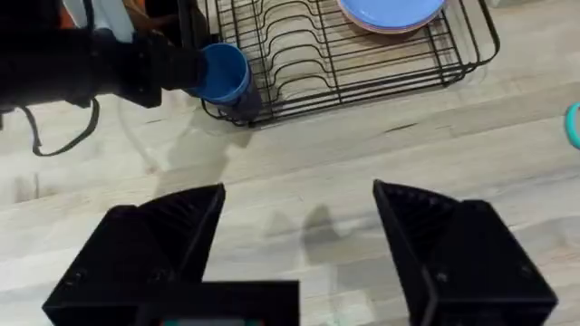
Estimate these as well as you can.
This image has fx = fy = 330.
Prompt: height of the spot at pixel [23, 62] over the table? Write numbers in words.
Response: three hundred eight millimetres

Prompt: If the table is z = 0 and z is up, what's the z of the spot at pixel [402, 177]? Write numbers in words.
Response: zero millimetres

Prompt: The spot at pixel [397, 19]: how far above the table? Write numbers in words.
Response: forty-one millimetres

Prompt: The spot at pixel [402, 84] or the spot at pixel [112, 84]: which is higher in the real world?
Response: the spot at pixel [112, 84]

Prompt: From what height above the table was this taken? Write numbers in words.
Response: five hundred three millimetres

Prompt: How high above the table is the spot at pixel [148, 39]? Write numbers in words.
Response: two hundred fifty-one millimetres

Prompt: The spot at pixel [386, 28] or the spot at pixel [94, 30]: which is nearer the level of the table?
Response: the spot at pixel [386, 28]

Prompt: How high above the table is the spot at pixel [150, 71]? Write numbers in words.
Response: two hundred thirty-eight millimetres

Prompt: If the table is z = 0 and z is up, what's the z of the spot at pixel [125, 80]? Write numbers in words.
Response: two hundred thirty-six millimetres

